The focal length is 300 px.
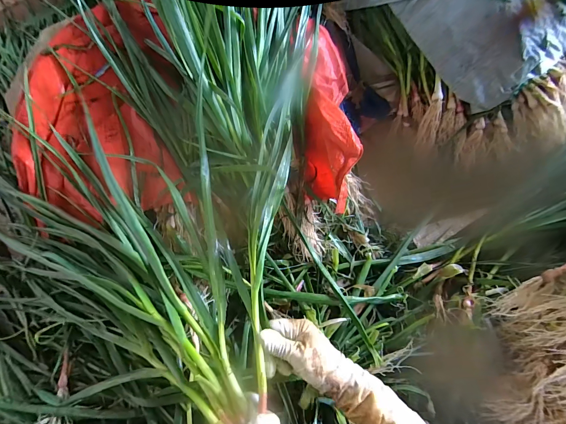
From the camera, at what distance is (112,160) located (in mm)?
489

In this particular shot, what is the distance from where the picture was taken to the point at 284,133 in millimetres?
492

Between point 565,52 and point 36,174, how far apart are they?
950mm

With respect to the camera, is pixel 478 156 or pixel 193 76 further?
pixel 478 156

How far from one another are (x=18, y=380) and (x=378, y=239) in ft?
2.215

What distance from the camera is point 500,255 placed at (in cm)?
50.5

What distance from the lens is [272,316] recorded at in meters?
0.485

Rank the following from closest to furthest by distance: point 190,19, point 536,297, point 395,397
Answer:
1. point 395,397
2. point 536,297
3. point 190,19

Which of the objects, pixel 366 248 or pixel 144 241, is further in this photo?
pixel 366 248

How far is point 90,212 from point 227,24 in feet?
1.250

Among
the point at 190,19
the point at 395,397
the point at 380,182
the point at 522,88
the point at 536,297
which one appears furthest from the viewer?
the point at 380,182

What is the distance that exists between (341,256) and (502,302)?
242 mm

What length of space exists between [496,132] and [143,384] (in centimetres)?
72.5

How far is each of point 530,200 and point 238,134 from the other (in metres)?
0.526

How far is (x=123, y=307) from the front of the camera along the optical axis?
0.431m

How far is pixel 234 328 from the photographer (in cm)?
47.7

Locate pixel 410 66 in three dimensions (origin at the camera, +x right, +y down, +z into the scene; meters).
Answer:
(0.259, -0.297, 0.602)

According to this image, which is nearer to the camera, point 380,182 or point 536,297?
point 536,297

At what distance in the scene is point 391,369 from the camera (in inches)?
17.21

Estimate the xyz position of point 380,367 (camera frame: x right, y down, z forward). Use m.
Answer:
(0.148, 0.236, 0.447)

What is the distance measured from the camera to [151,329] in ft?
1.343

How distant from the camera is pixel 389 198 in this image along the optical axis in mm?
685

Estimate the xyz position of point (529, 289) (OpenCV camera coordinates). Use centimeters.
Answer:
(33.8, 10.6, 40.5)
